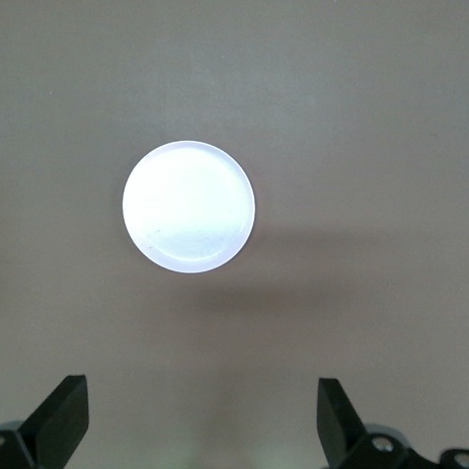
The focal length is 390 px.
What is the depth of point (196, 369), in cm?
61.9
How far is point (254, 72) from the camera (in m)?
0.52
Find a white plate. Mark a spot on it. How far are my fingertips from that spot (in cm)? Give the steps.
Where the fingertips would meet: at (206, 387), depth ≈ 16.4 cm
White plate: at (188, 207), depth ≈ 56.2 cm
Ahead = object depth - fingertip depth = 56.2 - 16.4 = 39.8 cm
Right of the fingertips ≈ -5.1 cm
Down from the fingertips ≈ -11.4 cm
Total distance = √(ahead² + right² + down²) = √(39.8² + (-5.1)² + (-11.4)²) = 41.7 cm
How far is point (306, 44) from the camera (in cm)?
51.4
